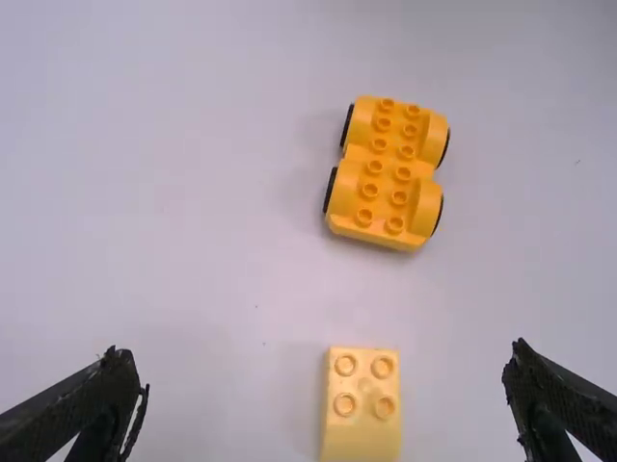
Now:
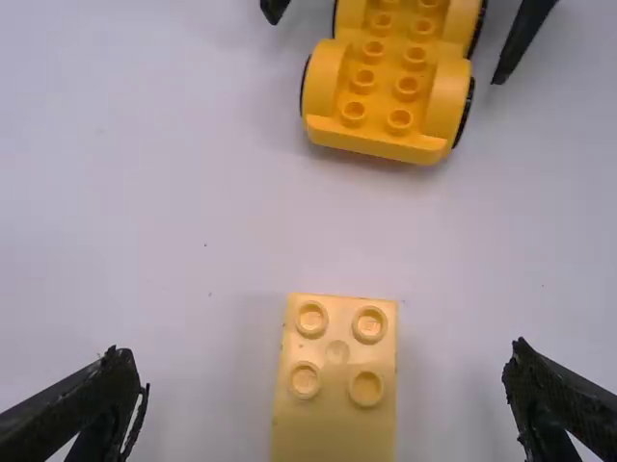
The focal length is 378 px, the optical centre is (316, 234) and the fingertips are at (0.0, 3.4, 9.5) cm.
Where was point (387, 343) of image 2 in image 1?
[395, 378]
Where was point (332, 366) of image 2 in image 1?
[362, 395]
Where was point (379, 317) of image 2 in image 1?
[388, 361]
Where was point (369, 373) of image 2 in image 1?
[386, 399]
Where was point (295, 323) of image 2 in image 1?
[336, 367]
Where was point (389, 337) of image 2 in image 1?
[396, 374]
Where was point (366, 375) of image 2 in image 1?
[384, 400]
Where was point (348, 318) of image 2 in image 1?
[369, 363]
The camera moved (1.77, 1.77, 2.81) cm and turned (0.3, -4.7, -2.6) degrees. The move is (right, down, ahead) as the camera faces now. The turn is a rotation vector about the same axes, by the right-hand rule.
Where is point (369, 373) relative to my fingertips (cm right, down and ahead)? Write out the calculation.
In image 1: (386, 399)
Lens distortion: small
Corrected for the turn = (386, 399) rotated by (-0.3, 4.7, 2.6) degrees = (411, 408)
Shift in x = 411 - 369 = 42 px
Pixels from centre = 411 - 316 = 95 px
Depth = (focal length * move right - pixels from centre * move ahead) / shift = (378 * 1.77 - 95 * 2.81) / 42 = (669.06 - 266.95) / 42 = 402.11 / 42 = 9.6 cm
Right of the camera = (x - centre x) * depth / focal length = (369 - 316) * 9.6 / 378 = 1.3 cm
Down from the camera = (y - centre y) * depth / focal length = (373 - 234) * 9.6 / 378 = 3.5 cm
From the fingertips = (right, down, depth) - fingertips = (1.3, 3.5, 9.6) - (0.0, 3.4, 9.5) = (1.3, 0.1, 0.1) cm
Is that point where the fingertips would close? yes
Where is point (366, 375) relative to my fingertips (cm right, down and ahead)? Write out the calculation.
In image 1: (384, 400)
Lens distortion: small
Corrected for the turn = (384, 400) rotated by (-0.3, 4.7, 2.6) degrees = (409, 409)
Shift in x = 409 - 366 = 43 px
Pixels from centre = 409 - 316 = 93 px
Depth = (focal length * move right - pixels from centre * move ahead) / shift = (378 * 1.77 - 93 * 2.81) / 43 = (669.06 - 261.33) / 43 = 407.73 / 43 = 9.5 cm
Right of the camera = (x - centre x) * depth / focal length = (366 - 316) * 9.5 / 378 = 1.3 cm
Down from the camera = (y - centre y) * depth / focal length = (375 - 234) * 9.5 / 378 = 3.5 cm
From the fingertips = (right, down, depth) - fingertips = (1.3, 3.5, 9.5) - (0.0, 3.4, 9.5) = (1.3, 0.1, 0.0) cm
Is that point where the fingertips would close? yes
